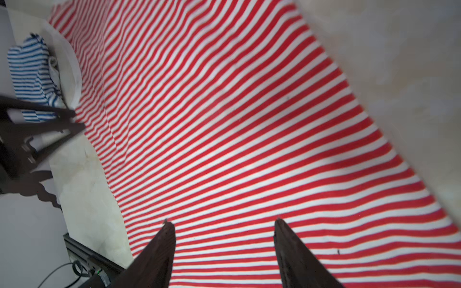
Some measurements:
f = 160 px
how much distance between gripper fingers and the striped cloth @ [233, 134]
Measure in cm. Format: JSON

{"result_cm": 9.0}

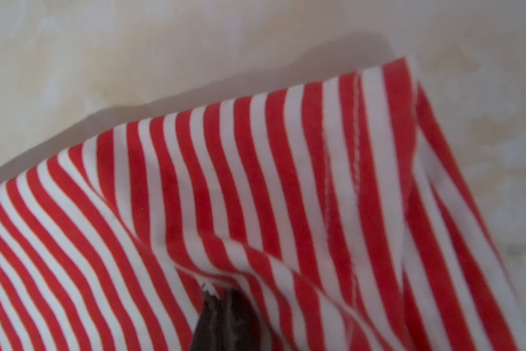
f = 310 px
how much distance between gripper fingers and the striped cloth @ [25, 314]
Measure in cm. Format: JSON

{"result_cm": 7.7}

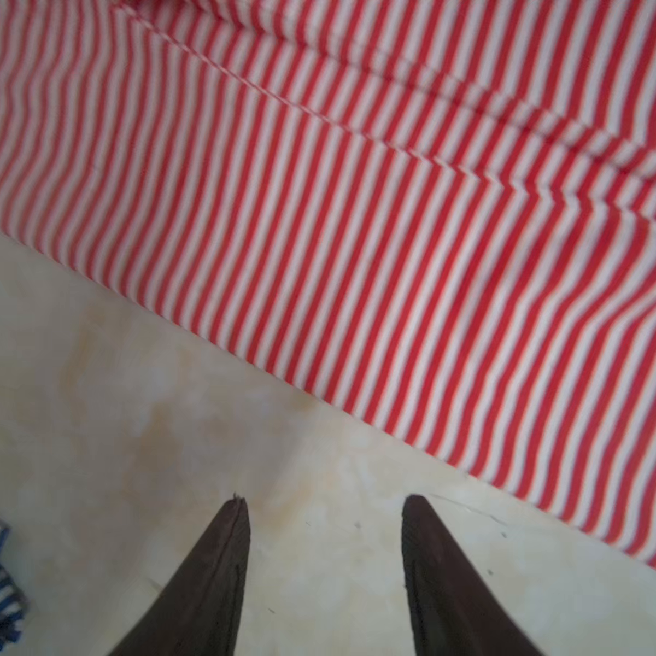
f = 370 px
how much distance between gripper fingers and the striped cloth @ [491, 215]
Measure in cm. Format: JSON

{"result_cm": 12.5}

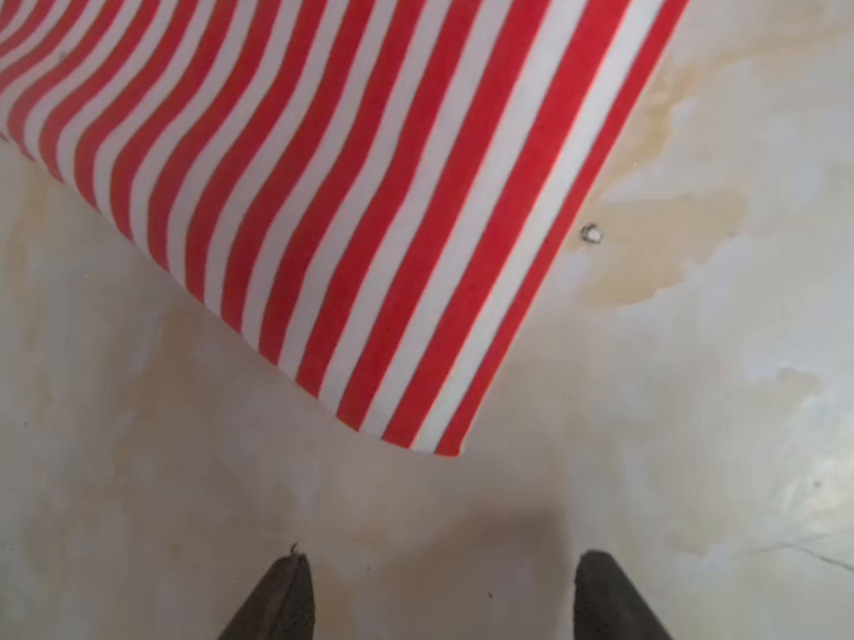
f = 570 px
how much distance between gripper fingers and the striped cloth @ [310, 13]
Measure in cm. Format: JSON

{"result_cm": 10.0}

